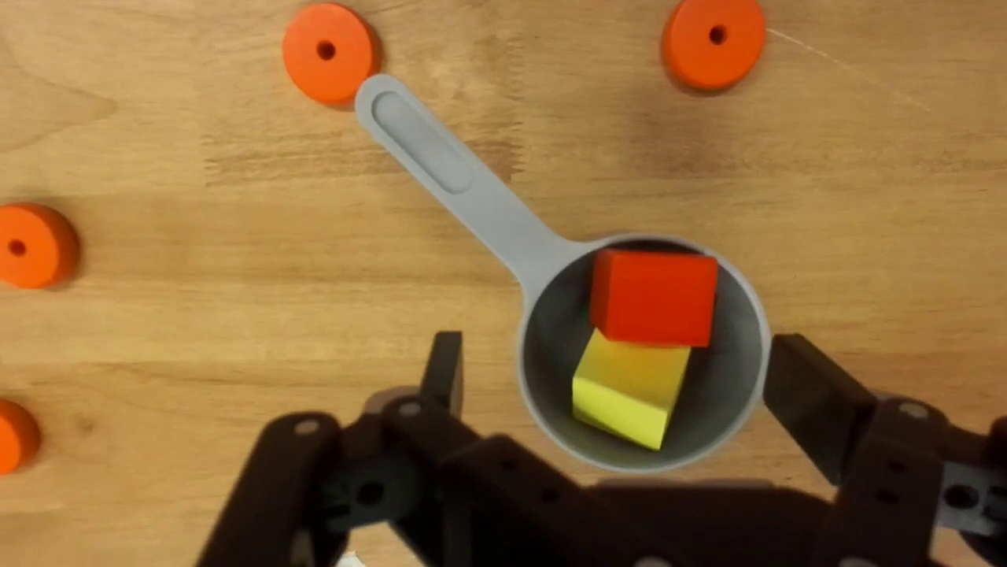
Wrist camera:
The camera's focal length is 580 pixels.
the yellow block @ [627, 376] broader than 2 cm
yes
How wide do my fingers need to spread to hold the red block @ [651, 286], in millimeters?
40 mm
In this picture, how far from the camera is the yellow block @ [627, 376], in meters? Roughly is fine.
0.20 m
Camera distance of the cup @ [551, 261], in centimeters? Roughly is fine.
19 cm
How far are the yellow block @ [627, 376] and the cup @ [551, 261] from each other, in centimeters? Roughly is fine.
5 cm
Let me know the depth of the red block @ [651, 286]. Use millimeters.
187 mm
